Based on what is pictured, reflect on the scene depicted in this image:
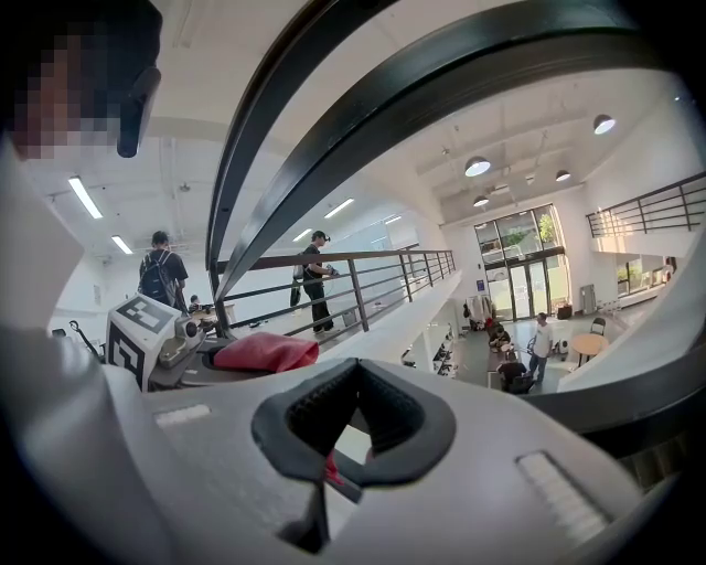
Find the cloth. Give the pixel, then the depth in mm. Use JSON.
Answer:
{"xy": [265, 350], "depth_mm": 152}

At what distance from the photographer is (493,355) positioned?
3200 mm

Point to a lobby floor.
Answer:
(522, 336)

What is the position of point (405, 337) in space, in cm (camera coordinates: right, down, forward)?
(55.8, 69.3, 189.3)

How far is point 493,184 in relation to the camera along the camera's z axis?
4322mm

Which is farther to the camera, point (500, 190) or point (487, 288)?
point (487, 288)

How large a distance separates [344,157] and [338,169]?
0.012 metres

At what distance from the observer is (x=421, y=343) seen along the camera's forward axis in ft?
7.953

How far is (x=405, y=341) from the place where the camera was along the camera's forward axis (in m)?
1.888

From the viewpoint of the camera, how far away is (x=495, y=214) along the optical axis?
4891mm

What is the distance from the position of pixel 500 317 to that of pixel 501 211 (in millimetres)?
4074

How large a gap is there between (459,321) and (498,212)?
4.586 m

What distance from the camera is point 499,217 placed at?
4.940 meters

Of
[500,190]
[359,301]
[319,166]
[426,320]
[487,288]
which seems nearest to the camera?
[319,166]

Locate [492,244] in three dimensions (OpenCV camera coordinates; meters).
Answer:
(5.158, -1.342, 5.349)

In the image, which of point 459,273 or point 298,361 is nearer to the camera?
point 298,361

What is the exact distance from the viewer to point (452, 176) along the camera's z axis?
407.2 cm

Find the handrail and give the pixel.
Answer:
(442, 94)

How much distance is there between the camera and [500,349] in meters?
3.200

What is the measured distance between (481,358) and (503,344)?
3.668 feet
